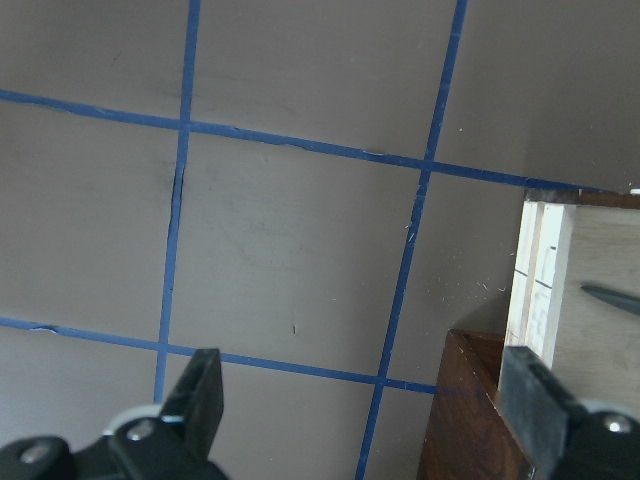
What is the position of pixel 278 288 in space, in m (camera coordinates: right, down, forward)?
(-0.051, 0.052, 0.485)

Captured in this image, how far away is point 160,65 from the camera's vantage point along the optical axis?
43.8 centimetres

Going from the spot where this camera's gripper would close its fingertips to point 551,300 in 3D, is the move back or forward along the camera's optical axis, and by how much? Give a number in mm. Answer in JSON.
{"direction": "forward", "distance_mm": 154}

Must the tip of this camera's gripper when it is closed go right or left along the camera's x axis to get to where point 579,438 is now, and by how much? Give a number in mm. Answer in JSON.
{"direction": "right", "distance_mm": 41}

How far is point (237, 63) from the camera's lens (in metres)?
0.437

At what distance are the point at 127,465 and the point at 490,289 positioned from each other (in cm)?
44.7

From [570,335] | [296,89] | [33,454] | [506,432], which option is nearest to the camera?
[33,454]

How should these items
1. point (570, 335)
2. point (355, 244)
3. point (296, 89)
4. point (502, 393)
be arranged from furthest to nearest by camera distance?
point (355, 244), point (296, 89), point (570, 335), point (502, 393)

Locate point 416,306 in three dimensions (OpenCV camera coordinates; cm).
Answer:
(9.2, 7.1, 48.8)

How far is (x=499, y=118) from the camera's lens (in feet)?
1.464

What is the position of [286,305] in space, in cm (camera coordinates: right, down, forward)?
(-4.3, 7.0, 48.9)

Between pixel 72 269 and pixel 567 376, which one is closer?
pixel 567 376

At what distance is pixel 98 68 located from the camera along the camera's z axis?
17.26 inches

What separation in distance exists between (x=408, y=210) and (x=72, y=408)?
16.83 inches

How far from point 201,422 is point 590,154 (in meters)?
0.458

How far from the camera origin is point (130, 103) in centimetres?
44.5

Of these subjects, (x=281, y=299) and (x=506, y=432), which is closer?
(x=506, y=432)

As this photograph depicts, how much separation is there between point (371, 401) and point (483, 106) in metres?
0.328

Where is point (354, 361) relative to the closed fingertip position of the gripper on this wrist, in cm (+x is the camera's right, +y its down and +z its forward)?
(1.7, 9.3, 34.3)

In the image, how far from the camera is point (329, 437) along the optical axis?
1.716 feet

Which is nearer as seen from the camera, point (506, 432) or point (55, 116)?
point (506, 432)

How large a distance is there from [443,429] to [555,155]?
291mm

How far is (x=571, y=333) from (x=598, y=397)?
5.7 centimetres

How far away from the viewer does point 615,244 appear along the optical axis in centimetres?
35.4

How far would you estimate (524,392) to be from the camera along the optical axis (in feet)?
0.414

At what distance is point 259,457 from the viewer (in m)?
0.530

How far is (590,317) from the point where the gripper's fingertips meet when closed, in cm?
27.9
